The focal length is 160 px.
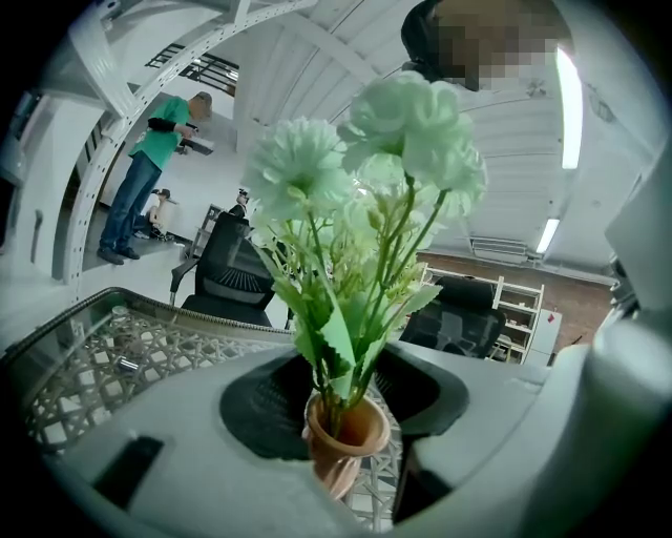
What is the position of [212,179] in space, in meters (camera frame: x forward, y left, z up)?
(2.793, 2.912, 2.021)

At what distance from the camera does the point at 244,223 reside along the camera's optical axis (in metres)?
0.903

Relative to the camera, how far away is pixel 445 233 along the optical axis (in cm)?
367.0

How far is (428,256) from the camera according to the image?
180.58 inches

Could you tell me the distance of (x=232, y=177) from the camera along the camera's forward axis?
306.5 cm

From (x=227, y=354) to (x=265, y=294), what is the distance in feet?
2.560

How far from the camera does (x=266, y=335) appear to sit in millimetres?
351

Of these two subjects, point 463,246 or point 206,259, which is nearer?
point 206,259

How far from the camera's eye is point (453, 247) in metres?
4.099

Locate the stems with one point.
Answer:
(384, 256)

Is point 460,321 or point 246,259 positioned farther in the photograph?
point 246,259

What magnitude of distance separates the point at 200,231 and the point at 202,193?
87.2 centimetres

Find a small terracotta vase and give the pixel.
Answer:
[342, 447]

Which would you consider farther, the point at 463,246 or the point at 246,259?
the point at 463,246

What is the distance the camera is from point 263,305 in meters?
0.983

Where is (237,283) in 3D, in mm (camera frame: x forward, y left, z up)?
(859, 611, -100)

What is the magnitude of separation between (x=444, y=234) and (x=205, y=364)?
189.20 inches

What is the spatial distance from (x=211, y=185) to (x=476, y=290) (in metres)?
4.682

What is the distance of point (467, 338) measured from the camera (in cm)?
61.2
